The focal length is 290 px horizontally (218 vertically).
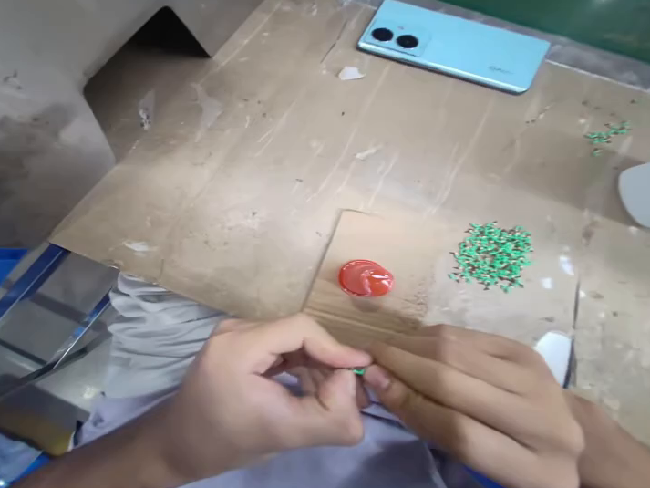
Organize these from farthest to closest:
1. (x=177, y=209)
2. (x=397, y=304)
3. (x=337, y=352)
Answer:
1. (x=397, y=304)
2. (x=177, y=209)
3. (x=337, y=352)

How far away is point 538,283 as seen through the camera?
27.9cm

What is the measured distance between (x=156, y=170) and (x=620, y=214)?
0.403 metres

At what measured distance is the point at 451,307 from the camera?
0.264 m

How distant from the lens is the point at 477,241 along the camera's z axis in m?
0.270

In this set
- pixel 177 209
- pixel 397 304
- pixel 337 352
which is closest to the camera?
pixel 337 352

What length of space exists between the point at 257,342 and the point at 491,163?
0.276 meters

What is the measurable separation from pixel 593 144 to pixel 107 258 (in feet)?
1.459

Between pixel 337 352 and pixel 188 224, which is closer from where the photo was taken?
pixel 337 352

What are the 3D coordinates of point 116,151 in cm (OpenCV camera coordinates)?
(-18.4, -10.9, 21.2)

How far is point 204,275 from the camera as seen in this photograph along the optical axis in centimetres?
22.2

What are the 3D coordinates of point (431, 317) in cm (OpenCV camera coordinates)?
(8.0, 7.5, 25.9)

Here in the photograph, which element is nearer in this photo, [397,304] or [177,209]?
[177,209]

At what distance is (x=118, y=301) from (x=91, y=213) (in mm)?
163

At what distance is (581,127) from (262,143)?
288 mm

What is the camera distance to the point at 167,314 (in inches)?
11.79

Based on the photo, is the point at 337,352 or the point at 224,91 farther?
the point at 224,91

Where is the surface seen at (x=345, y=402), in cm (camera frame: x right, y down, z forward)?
(0.7, 9.2, 14.0)

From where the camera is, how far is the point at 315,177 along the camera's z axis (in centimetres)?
24.8

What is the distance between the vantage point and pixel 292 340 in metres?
0.144

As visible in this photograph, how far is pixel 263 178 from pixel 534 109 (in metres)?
0.262

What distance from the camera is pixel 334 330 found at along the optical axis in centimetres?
23.8

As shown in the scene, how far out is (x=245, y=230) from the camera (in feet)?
0.758
